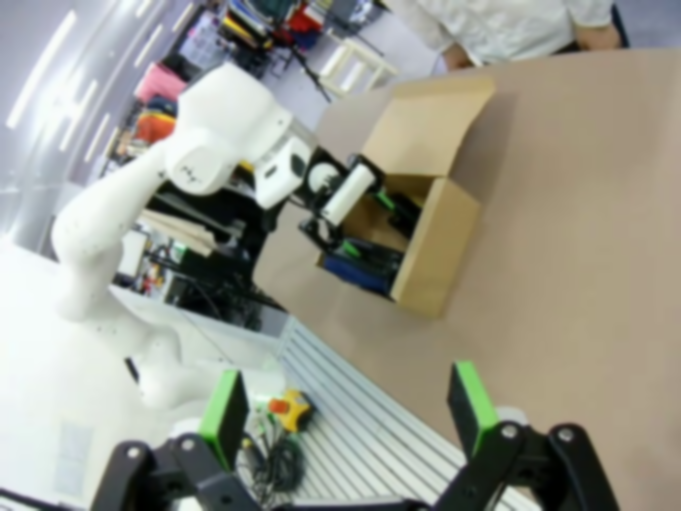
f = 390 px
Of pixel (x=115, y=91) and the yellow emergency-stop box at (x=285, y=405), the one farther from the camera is pixel (x=115, y=91).
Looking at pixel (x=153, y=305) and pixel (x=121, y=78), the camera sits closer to pixel (x=153, y=305).
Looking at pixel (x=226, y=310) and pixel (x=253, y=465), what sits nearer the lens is pixel (x=253, y=465).
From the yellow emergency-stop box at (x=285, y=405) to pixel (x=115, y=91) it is 655 centimeters.
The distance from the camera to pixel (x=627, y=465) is 26 centimeters.
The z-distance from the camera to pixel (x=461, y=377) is 13 centimeters.
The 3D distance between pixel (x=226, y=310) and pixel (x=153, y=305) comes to 165 centimeters.
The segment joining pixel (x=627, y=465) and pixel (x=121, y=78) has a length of 711 centimeters.
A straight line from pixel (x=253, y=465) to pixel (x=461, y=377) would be 102 centimeters long.
